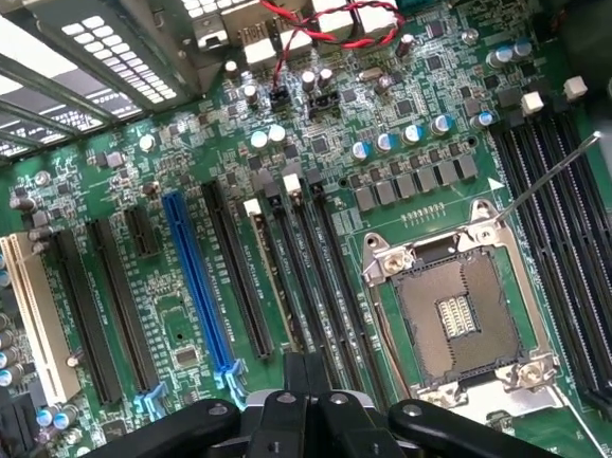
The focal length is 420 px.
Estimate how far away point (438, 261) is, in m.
0.204
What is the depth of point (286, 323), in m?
0.206
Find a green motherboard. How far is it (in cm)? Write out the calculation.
Pixel: (396, 194)
Edge pixels: (233, 80), (377, 404)
Apparent size = √((377 − 233)² + (404 − 80)²) = 355 px
Real size ≈ 17.8 cm
Depth = focal length × real size / apparent size = 420 × 17.8 / 355 = 21.1 cm
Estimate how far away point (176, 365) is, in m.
0.212
